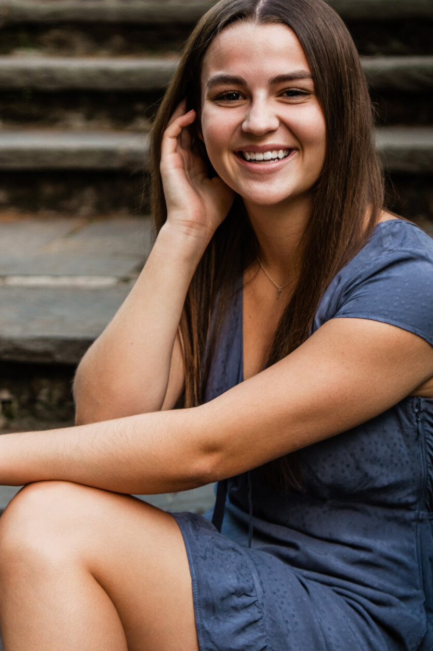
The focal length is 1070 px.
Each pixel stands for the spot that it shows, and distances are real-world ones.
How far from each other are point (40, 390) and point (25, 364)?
0.22 feet

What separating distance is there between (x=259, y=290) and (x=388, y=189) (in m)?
1.09

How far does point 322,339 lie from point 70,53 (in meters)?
2.78

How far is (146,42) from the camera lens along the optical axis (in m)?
3.78

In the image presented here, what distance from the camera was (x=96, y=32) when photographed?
379 cm

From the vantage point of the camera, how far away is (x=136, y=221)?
3.11m

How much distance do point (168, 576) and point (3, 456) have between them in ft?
0.85

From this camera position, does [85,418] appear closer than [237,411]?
No

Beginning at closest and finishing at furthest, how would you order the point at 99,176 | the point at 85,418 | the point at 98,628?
the point at 98,628 → the point at 85,418 → the point at 99,176

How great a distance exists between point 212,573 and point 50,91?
8.13ft

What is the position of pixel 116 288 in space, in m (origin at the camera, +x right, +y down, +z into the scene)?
(-0.23, -0.09, 2.45)

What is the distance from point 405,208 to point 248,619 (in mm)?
1830

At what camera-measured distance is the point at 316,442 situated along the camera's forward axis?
139 centimetres

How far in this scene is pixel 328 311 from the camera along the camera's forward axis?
141 centimetres

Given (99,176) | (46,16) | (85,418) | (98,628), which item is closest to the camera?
(98,628)

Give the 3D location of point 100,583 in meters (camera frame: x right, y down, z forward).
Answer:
(-0.14, 0.31, 1.32)

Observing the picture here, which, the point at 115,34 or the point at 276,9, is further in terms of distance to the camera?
the point at 115,34

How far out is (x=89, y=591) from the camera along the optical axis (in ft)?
4.24

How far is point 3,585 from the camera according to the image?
1.30m

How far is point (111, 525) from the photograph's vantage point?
1334mm

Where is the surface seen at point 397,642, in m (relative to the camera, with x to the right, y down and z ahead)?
(0.23, 0.40, 1.39)

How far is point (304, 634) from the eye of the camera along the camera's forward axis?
1.35 metres

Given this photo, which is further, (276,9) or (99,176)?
(99,176)
